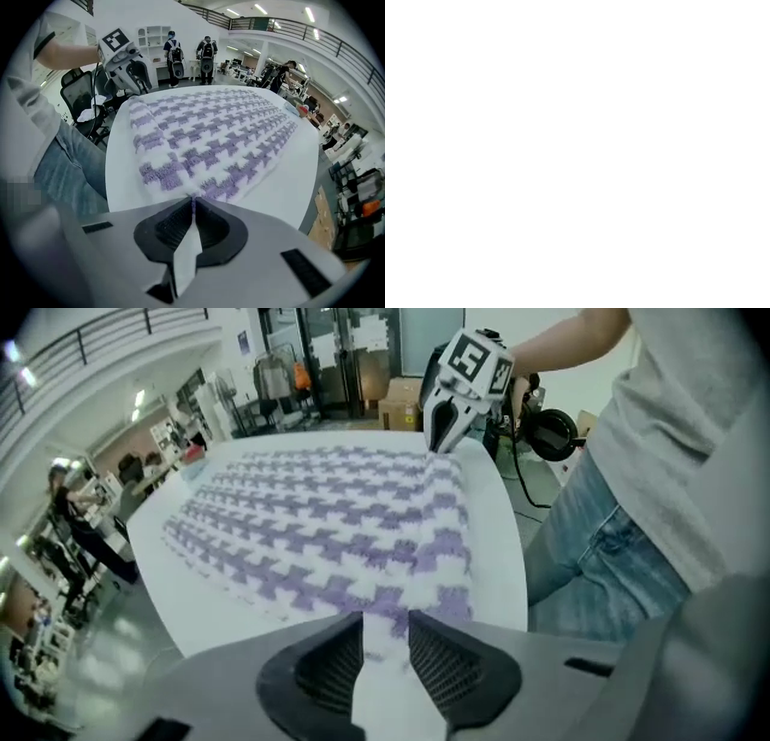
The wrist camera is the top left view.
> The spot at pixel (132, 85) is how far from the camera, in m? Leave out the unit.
0.189
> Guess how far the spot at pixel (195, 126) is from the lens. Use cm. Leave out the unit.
18.9
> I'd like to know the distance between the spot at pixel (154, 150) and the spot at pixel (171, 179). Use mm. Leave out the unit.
54
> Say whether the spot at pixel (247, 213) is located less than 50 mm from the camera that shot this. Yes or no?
no
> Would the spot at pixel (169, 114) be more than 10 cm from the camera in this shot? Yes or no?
yes
